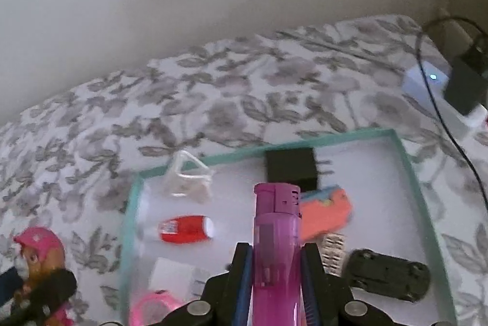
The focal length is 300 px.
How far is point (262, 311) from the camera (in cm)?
10.9
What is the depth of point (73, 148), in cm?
41.3
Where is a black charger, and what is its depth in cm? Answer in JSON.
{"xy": [291, 166], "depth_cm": 28.9}
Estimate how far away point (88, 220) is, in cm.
33.1
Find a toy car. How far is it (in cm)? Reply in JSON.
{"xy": [388, 272], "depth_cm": 21.8}
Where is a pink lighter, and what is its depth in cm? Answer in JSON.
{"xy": [274, 269], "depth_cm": 11.1}
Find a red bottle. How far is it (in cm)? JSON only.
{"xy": [185, 230], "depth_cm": 27.7}
